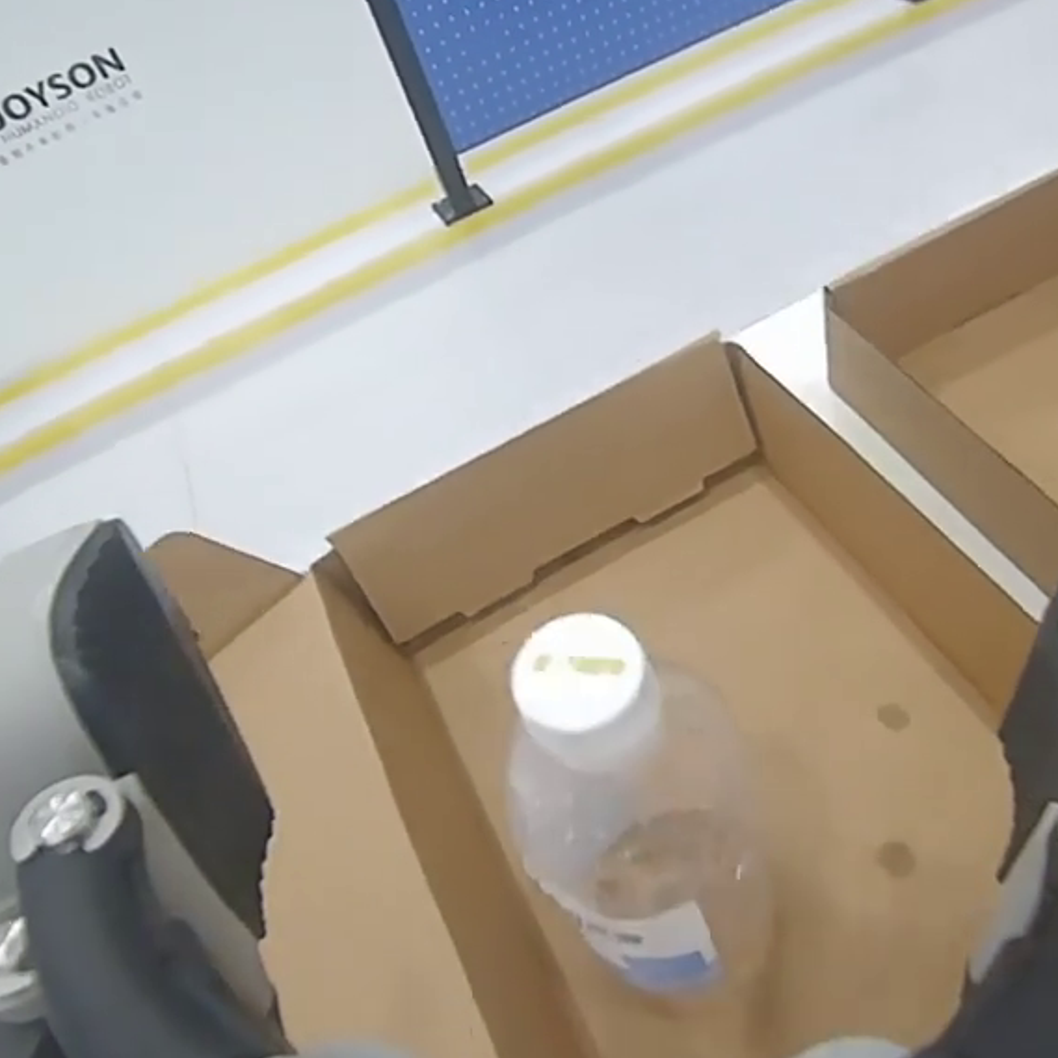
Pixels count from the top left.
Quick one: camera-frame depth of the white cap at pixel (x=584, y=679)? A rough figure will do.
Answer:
Estimated at 19 centimeters.
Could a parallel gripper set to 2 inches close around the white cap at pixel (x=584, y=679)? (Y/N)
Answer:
Y
